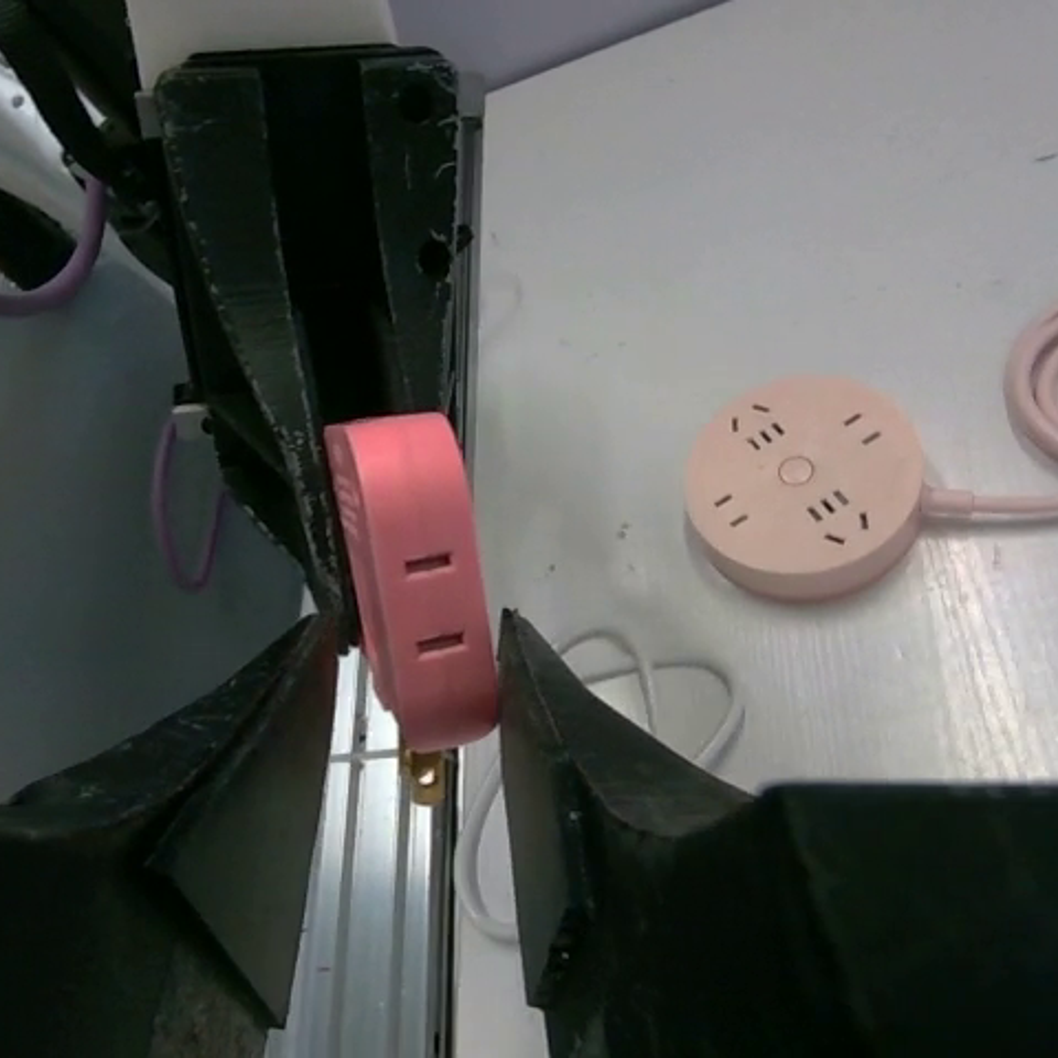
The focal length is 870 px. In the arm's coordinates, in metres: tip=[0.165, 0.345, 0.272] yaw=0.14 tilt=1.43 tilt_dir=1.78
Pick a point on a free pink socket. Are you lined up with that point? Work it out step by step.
Free pink socket: pixel (400, 474)
Where the gripper would land if lowered vertically: (414, 632)
Offset right in the image ~ 0.010 m
Offset up in the image ~ 0.014 m
Image right, in the arm's axes = (cos(yaw), sin(yaw)) = (cos(0.14), sin(0.14)) = (0.990, 0.140)
Image up, in the arm's axes = (-sin(yaw), cos(yaw)) = (-0.140, 0.990)
Move = offset right * image right + offset up * image up = 0.010 * (0.990, 0.140) + 0.014 * (-0.140, 0.990) = (0.008, 0.015) m
Target = tip + move = (0.165, 0.345) + (0.008, 0.015) = (0.173, 0.360) m
Length of the move = sqrt(0.008**2 + 0.015**2) = 0.017 m
Lined up (within 0.02 m)? 0.017 < 0.02, so yes
